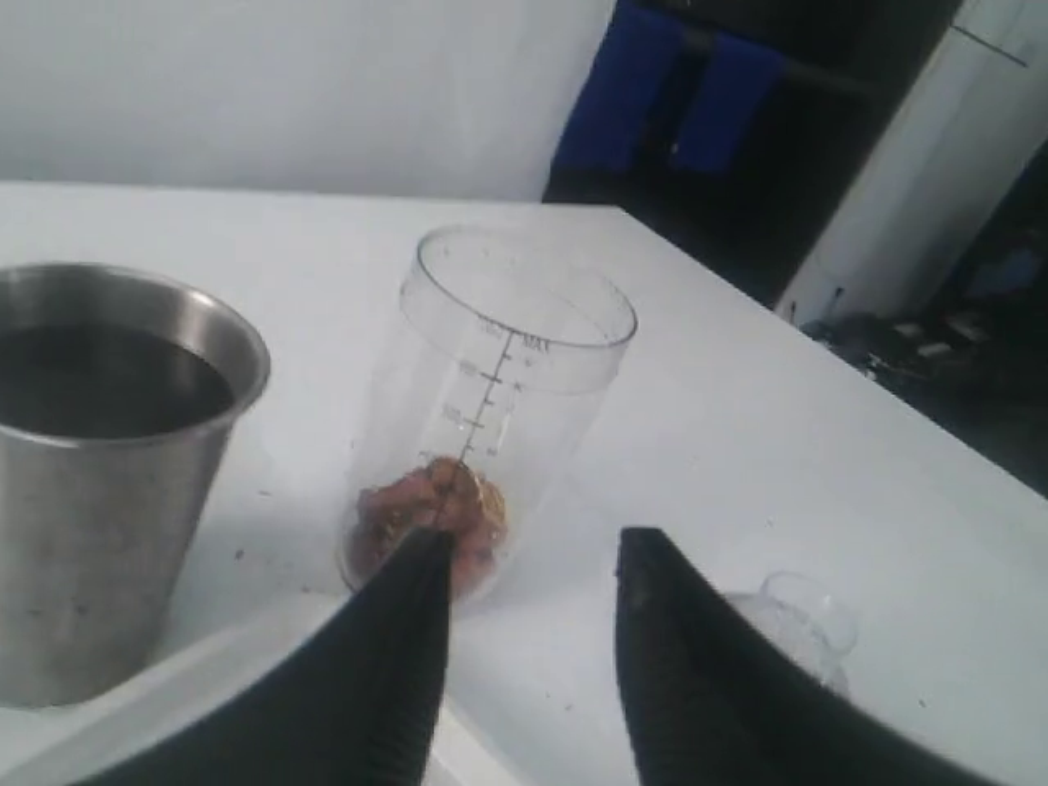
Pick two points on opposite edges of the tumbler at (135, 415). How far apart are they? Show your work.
Actual size ≈ 13.4 cm
Edges: (135, 272), (135, 673)
Size in the image = 673 − 272 = 401 px
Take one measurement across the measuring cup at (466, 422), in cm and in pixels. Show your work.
Actual size ≈ 8.1 cm
Edges: (369, 393), (570, 453)
Size in the image = √((570 − 369)² + (453 − 393)²) = 210 px
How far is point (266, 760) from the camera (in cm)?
6.2
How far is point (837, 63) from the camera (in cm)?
209.8
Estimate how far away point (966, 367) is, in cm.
297.2
